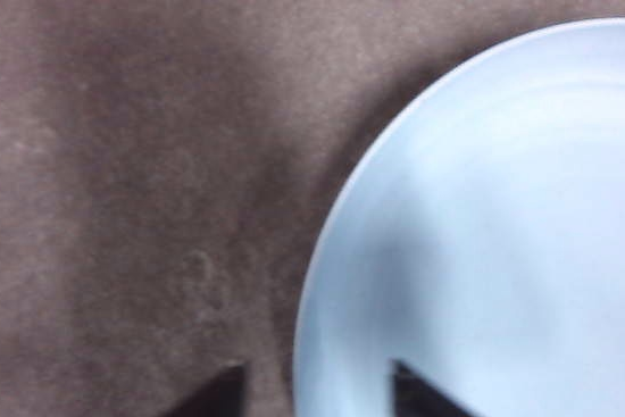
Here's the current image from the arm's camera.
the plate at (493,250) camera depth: 16.6 centimetres.
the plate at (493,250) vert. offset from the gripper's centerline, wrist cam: Up 2.1 centimetres.
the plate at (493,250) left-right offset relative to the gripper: Right 5.6 centimetres.
